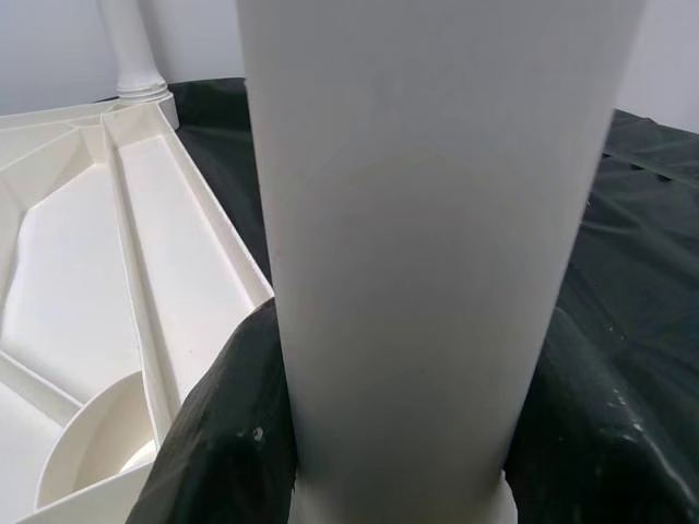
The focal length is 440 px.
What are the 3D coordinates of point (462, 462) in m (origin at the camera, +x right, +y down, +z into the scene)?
(0.015, 0.028, 0.060)

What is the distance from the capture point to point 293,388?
6.1 centimetres

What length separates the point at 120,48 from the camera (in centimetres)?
45.6

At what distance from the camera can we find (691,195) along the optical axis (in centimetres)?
29.2

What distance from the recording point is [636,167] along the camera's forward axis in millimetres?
339

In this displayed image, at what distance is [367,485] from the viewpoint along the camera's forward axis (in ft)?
0.21

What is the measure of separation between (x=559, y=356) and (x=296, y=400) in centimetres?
3.7

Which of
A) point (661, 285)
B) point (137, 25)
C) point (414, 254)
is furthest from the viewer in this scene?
point (137, 25)

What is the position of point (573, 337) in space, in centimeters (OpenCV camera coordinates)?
(3.2, 1.2, 6.3)

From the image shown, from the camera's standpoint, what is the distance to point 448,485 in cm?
6.2

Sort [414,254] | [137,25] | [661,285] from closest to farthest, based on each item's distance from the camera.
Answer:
1. [414,254]
2. [661,285]
3. [137,25]

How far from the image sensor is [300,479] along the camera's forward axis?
0.226ft

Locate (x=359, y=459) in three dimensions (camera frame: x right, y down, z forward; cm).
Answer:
(0.1, 2.8, 6.1)

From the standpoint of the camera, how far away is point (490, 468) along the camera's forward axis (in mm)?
63

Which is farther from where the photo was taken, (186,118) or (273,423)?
(186,118)

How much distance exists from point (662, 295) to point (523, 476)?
0.628 feet

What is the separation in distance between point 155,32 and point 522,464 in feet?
1.74

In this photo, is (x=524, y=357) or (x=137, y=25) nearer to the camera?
(x=524, y=357)

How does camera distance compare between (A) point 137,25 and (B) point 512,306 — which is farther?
(A) point 137,25

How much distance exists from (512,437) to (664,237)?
244 millimetres

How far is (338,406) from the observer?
58 millimetres
